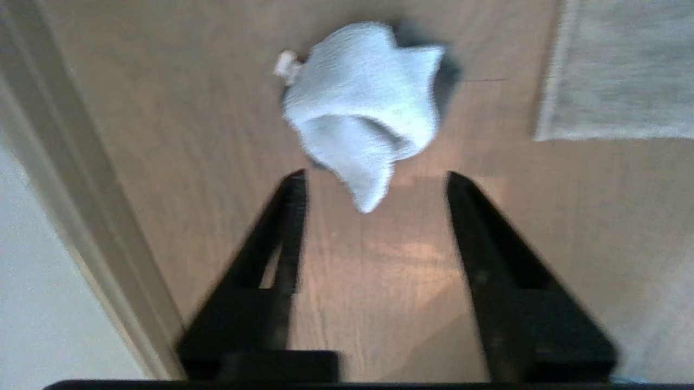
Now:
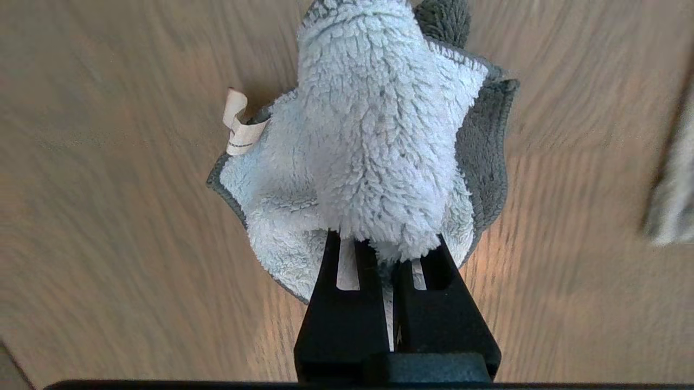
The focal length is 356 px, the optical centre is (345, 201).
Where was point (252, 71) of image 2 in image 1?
[302, 24]
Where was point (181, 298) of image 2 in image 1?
[247, 170]
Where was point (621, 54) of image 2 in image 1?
[513, 23]
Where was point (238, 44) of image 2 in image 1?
[296, 8]
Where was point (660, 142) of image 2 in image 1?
[537, 77]
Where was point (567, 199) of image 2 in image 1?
[485, 111]
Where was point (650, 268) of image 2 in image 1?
[537, 160]
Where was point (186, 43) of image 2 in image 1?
[265, 6]
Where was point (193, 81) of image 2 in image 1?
[267, 29]
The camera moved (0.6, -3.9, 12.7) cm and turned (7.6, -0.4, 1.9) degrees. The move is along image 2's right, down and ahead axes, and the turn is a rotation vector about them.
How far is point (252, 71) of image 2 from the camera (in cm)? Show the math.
In image 1: (302, 24)
Lens distortion: small
With the camera's turn undone = (302, 24) rotated by (-7.6, 0.4, -1.9) degrees = (302, 81)
Disparity in x = 302 − 252 = 50 px
Pixels from centre = 302 − 345 = -43 px
Depth = (focal length × move right − pixels from centre × move ahead) / disparity = (356 × 0.6 − (-43) × 12.7) / 50 = (213.6 − (-546.1)) / 50 = 759.7 / 50 = 15.2 cm
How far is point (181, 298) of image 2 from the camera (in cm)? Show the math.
In image 1: (247, 170)
Lens distortion: small
With the camera's turn undone = (247, 170) rotated by (-7.6, 0.4, -1.9) degrees = (250, 221)
Disparity in y = 221 − 298 = -77 px
Pixels from centre = 221 − 201 = 20 px
Depth = (focal length × move down − pixels from centre × move ahead) / disparity = (356 × (-3.9) − 20 × 12.7) / (-77) = (-1388.4 − 254) / (-77) = -1642.4 / (-77) = 21.3 cm
